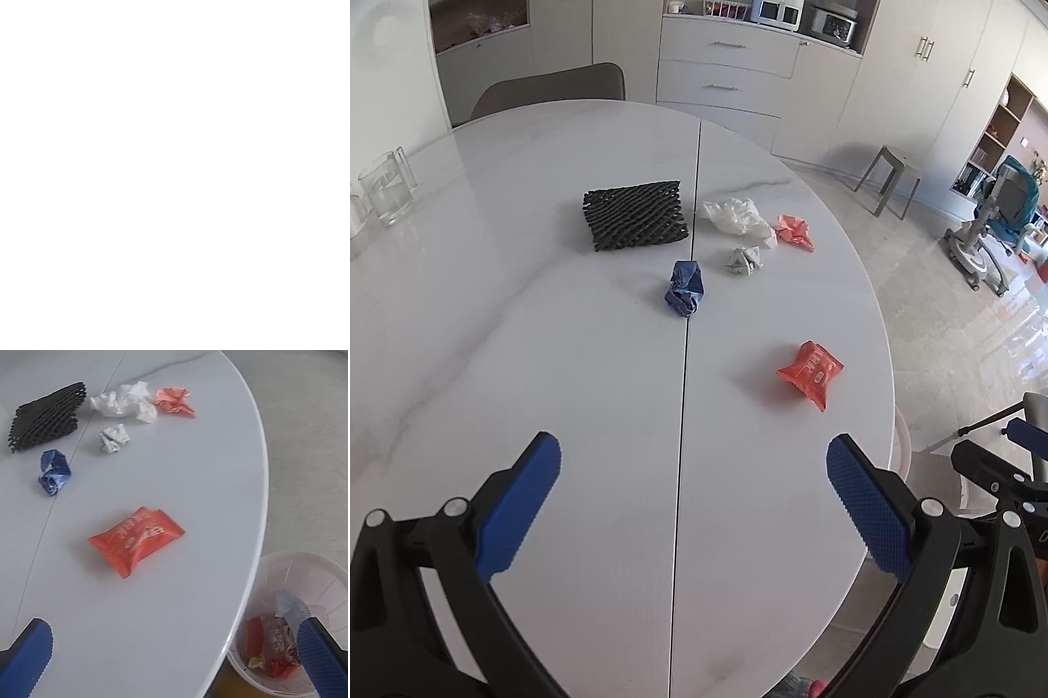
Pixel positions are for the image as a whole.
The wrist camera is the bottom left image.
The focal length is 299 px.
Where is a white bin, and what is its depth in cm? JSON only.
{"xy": [343, 590], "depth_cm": 46.8}
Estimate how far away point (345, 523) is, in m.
1.063
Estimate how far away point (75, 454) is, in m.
0.373
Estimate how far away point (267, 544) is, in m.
1.078
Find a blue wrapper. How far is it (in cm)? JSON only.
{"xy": [55, 472], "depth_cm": 33.7}
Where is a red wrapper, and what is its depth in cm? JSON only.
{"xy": [137, 539], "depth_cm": 26.6}
